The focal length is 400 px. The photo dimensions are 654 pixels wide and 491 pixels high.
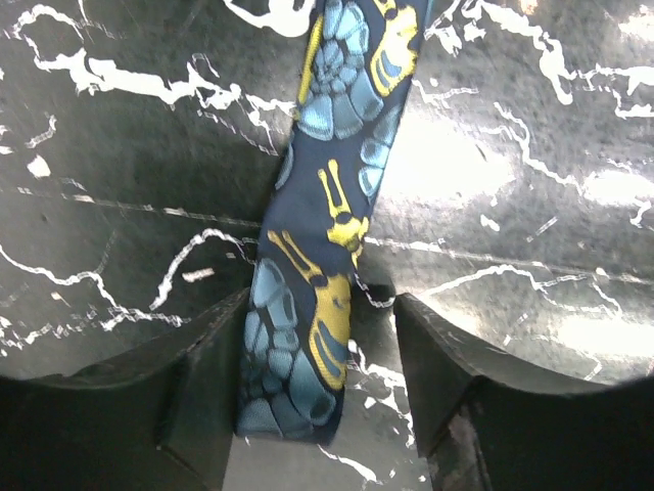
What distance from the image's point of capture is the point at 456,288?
0.16 m

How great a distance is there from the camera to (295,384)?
4.80 inches

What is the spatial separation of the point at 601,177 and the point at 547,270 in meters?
0.04

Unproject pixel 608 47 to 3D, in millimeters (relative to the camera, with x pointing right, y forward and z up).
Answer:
(106, 149, 76)

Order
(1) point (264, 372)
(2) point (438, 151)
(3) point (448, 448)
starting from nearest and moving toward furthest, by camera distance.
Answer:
1. (3) point (448, 448)
2. (1) point (264, 372)
3. (2) point (438, 151)

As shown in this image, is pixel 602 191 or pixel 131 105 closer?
pixel 131 105

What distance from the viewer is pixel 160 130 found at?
0.454 ft

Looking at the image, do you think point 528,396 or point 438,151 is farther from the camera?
point 438,151

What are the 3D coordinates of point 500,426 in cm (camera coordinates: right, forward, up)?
(2.7, 6.1, -2.7)

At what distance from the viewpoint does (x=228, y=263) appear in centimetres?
14.9

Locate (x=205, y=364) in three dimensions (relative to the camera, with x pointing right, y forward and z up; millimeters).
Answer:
(-30, 98, -28)

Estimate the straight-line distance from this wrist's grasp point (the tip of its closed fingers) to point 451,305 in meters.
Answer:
0.05

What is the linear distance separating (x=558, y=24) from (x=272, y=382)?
16.2 cm

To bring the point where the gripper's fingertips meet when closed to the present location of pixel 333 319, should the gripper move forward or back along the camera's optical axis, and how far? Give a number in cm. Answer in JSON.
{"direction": "back", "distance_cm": 2.5}

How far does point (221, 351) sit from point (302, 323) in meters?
0.03

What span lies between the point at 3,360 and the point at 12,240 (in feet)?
0.15

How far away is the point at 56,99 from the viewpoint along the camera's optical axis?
0.13 m

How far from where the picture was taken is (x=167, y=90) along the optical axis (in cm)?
13.6

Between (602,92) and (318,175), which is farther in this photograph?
(602,92)

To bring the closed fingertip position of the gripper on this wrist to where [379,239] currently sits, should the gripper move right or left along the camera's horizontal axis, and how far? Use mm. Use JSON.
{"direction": "right", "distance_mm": 22}

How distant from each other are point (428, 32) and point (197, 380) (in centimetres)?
13.6

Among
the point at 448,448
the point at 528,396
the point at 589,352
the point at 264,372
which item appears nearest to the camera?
the point at 528,396

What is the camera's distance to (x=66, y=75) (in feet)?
0.43

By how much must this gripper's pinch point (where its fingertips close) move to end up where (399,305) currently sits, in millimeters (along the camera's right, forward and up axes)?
(28, 0, -2)

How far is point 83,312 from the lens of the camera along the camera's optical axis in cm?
14.7

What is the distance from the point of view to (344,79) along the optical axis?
12.8 cm
